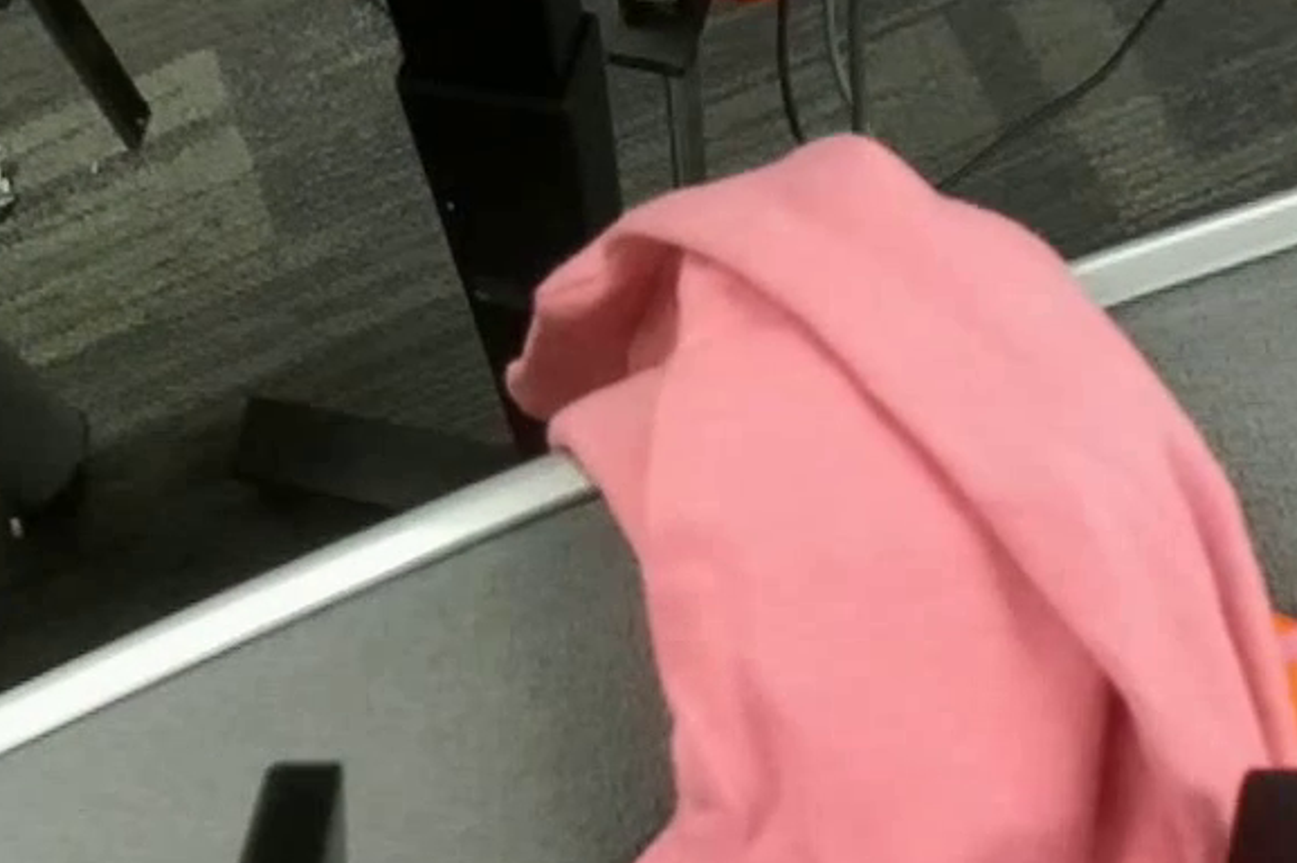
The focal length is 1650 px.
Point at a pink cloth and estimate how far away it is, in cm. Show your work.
Position in the image: (889, 448)
Opposite edges: (677, 788), (1283, 651)
Span in pixels = sqrt((1283 - 677)^2 + (788 - 651)^2) = 621 px
True span: about 6.9 cm
Distance from the camera = focal length * true span / span in pixels = 1650 * 6.9 / 621 = 18.3 cm
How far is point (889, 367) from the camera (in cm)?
18.7
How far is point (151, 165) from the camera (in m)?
1.518
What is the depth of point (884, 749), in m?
0.182
